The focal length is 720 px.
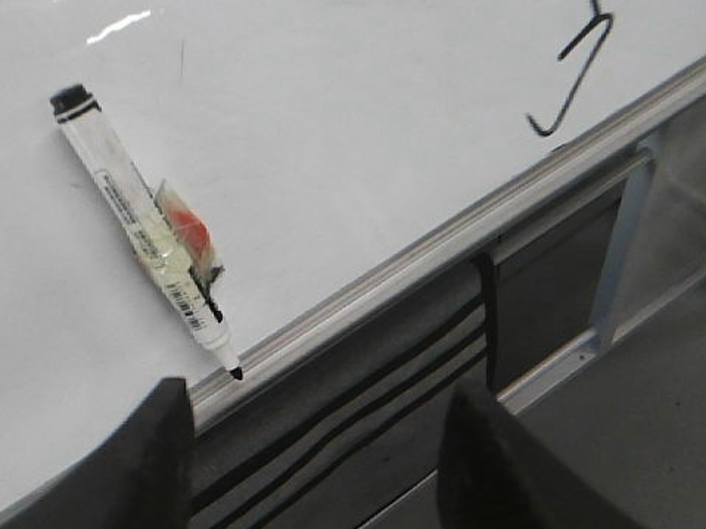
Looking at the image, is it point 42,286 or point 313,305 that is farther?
point 313,305

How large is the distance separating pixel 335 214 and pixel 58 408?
14.3 cm

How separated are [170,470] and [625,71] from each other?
0.339 m

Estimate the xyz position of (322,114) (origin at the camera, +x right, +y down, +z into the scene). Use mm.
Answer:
(-13, -65, 309)

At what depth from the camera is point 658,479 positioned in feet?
3.571

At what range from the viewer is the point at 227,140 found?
29.6cm

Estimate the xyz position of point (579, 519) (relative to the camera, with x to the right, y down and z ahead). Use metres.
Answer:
(0.024, 0.027, 0.079)

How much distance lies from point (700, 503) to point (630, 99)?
872mm

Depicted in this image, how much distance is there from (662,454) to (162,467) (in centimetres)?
114.9

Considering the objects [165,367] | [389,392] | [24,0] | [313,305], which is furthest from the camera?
[389,392]

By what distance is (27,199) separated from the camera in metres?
0.271

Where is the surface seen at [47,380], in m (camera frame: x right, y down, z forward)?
(-0.124, 0.047, 0.295)

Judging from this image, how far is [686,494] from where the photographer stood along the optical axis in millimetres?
1072

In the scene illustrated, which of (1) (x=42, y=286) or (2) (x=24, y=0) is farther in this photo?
(1) (x=42, y=286)

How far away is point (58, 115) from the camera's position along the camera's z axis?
0.799 feet

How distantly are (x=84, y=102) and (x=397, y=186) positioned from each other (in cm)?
14.6

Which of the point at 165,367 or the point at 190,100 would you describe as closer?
the point at 190,100

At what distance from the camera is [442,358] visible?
51.1 cm

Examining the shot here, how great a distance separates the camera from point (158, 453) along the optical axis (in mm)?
90

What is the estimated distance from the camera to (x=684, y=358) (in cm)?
118.7

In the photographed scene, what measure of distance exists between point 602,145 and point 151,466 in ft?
1.095

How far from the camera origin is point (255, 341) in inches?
13.01

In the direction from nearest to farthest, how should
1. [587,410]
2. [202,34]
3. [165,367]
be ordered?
1. [202,34]
2. [165,367]
3. [587,410]
